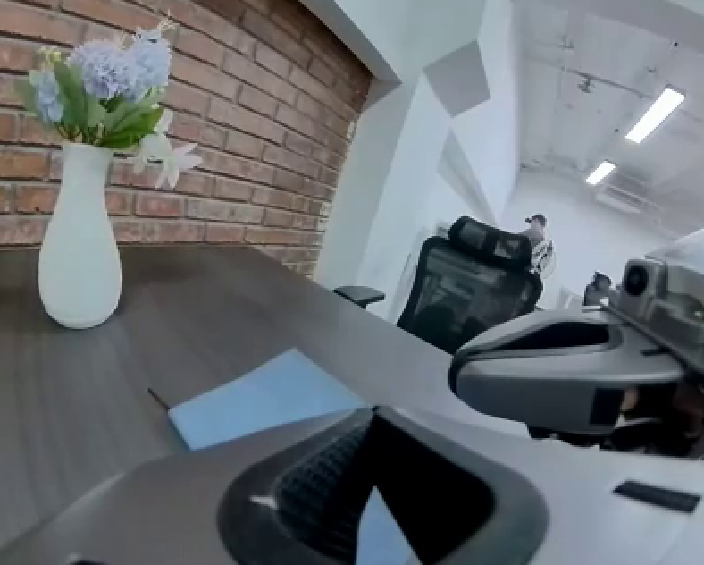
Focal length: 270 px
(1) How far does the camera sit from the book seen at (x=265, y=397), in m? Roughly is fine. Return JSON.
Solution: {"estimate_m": 0.25}
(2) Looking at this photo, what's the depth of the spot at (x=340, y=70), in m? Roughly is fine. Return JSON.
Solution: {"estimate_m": 0.75}
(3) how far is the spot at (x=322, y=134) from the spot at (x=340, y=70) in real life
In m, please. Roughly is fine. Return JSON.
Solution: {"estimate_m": 0.23}
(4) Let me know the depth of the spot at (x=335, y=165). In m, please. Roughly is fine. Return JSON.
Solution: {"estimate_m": 0.94}
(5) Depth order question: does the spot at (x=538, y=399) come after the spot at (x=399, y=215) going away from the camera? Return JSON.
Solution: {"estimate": false}
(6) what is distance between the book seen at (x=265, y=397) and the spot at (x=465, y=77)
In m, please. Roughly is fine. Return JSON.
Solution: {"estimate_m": 1.21}
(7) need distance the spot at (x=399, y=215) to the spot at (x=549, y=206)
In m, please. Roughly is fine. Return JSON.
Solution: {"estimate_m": 4.42}
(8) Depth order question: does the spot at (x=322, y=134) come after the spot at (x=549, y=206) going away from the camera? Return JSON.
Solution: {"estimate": false}
